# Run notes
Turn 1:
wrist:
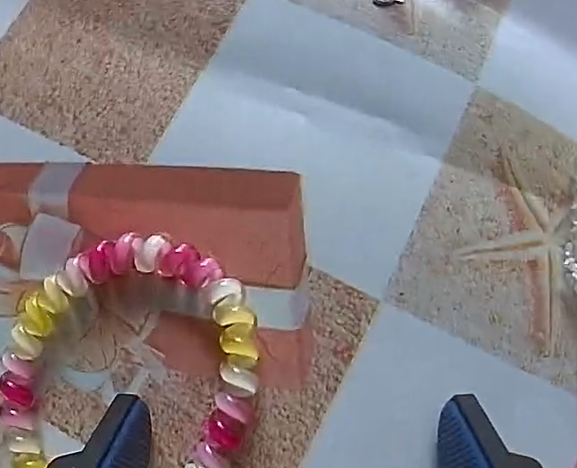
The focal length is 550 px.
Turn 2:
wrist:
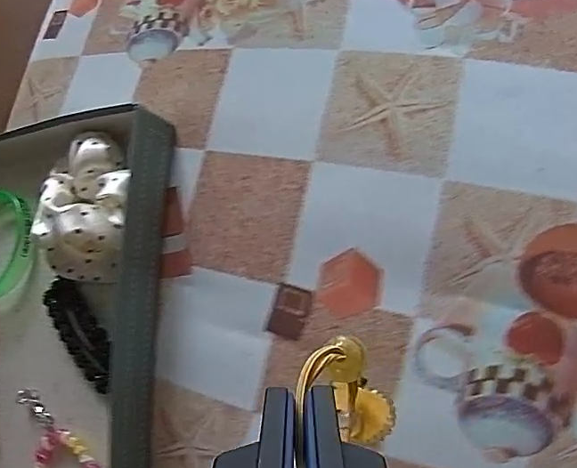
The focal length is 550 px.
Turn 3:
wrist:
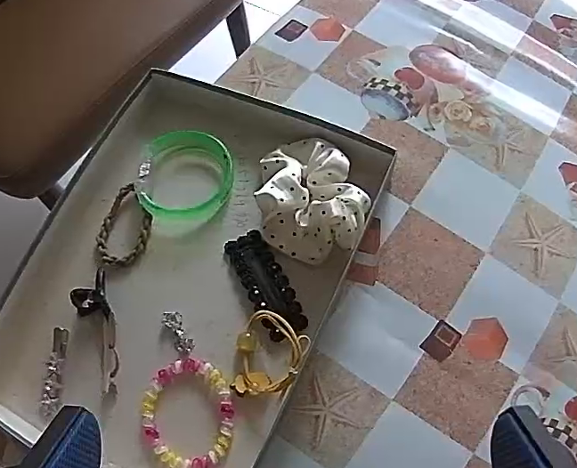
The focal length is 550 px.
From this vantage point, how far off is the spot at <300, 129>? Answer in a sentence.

The distance between the lens and the spot at <300, 129> is 0.406 m.

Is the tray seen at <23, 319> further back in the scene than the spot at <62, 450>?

Yes

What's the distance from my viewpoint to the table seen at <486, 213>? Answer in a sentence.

The range from the camera to the table seen at <486, 213> is 0.396 m.

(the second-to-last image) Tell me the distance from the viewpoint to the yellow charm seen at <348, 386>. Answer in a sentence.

The photo places the yellow charm seen at <348, 386> at a depth of 0.155 m.

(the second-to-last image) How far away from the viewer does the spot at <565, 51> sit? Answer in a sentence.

The range from the camera to the spot at <565, 51> is 0.230 m.

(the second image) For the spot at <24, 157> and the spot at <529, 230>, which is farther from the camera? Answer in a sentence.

As for the spot at <24, 157> and the spot at <529, 230>, the farther away is the spot at <24, 157>.

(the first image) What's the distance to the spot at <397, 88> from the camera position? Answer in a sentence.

From the look of it, the spot at <397, 88> is 0.136 m from the camera.

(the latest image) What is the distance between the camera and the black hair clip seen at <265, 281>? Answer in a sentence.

Seen from the camera, the black hair clip seen at <265, 281> lies at a depth of 0.371 m.

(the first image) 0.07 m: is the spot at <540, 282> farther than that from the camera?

Yes

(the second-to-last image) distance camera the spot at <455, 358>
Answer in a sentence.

The spot at <455, 358> sits 0.227 m from the camera.

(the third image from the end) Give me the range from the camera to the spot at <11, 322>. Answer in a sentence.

The spot at <11, 322> has a depth from the camera of 0.125 m.

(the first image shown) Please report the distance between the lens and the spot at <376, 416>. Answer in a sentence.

The distance from the camera to the spot at <376, 416> is 0.120 m.

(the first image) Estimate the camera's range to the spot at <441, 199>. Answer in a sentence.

Measured from the camera, the spot at <441, 199> is 0.130 m away.

